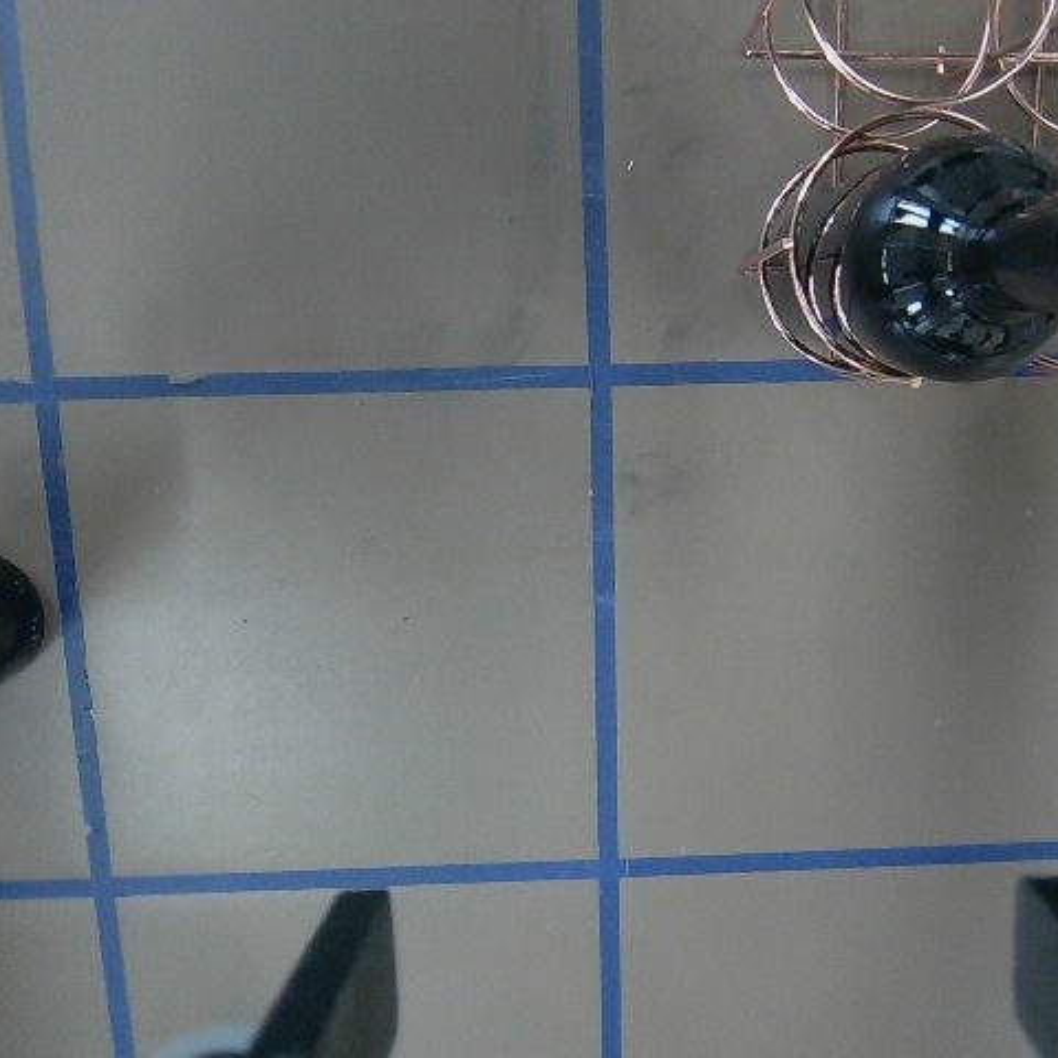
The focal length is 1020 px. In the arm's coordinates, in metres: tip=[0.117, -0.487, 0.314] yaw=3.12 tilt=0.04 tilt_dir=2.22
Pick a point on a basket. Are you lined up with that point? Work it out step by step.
Basket: pixel (902, 67)
Going straight down, the gripper lands at: (631, 569)
Offset right in the image ≈ 0.117 m
Offset up in the image ≈ 0.217 m
Image right, in the arm's axes = (cos(yaw), sin(yaw)) = (cos(3.12), sin(3.12)) = (-1.000, 0.022)
Image up, in the arm's axes = (-sin(yaw), cos(yaw)) = (-0.022, -1.000)
Move = offset right × image right + offset up × image up = 0.117 × (-1.000, 0.022) + 0.217 × (-0.022, -1.000) = (-0.122, -0.214) m
Target = tip + move = (0.117, -0.487) + (-0.122, -0.214) = (-0.005, -0.701) m
Distance to move = √((-0.122)² + (-0.214)²) = 0.246 m
Lined up (within 0.02 m)? 0.246 ≥ 0.02, so no
